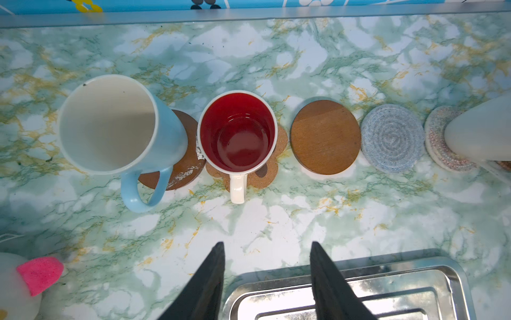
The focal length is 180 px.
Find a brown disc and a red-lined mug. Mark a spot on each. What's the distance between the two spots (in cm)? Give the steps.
Brown disc: pixel (325, 129), depth ≈ 27.9 cm
Red-lined mug: pixel (237, 129), depth ≈ 26.9 cm
Difference in the image plane ≈ 13.6 cm
Depth difference = 27.9 − 26.9 = 1.0 cm
Distance = √(difference in the image plane² + depth difference²) = √(13.6² + 1.0²) = 13.6 cm
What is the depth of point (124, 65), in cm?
28.9
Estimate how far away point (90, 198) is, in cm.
26.2
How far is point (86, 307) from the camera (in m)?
0.243
